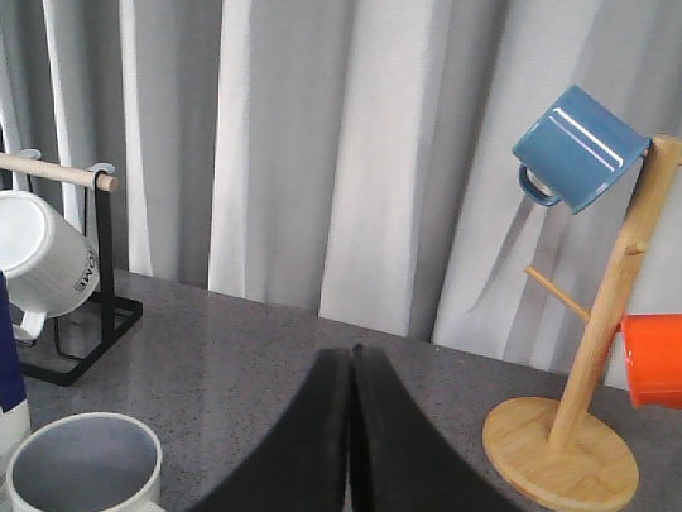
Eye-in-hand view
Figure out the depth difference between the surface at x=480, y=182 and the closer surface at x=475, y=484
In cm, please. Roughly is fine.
The surface at x=480, y=182 is 53 cm farther back.
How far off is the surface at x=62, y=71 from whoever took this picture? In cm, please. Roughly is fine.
I'd estimate 67 cm.
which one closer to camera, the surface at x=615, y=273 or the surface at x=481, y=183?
The surface at x=615, y=273, it seems.
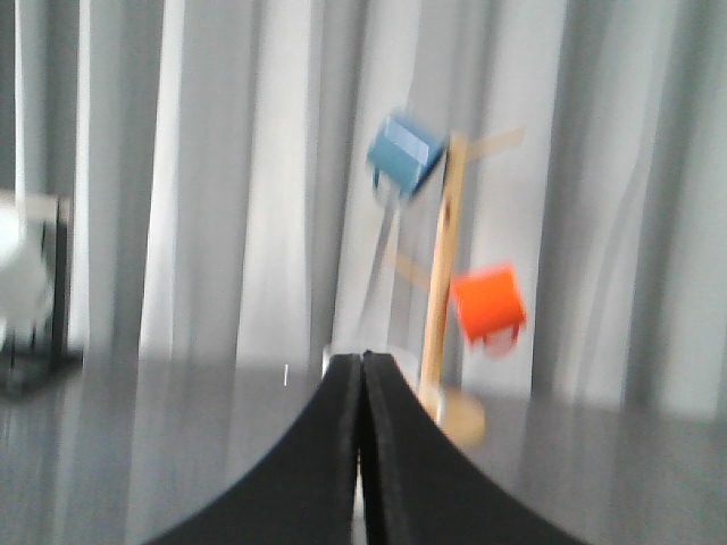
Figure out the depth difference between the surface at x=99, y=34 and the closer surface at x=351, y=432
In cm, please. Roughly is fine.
The surface at x=99, y=34 is 67 cm farther back.
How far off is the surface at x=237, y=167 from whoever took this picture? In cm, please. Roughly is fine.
I'd estimate 79 cm.
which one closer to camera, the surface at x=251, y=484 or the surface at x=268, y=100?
The surface at x=251, y=484, it seems.
